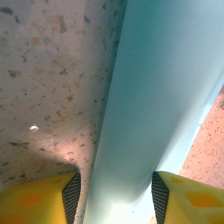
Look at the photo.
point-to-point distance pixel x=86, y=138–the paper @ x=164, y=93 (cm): 4
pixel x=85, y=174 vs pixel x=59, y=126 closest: pixel x=59, y=126
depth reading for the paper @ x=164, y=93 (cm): 7
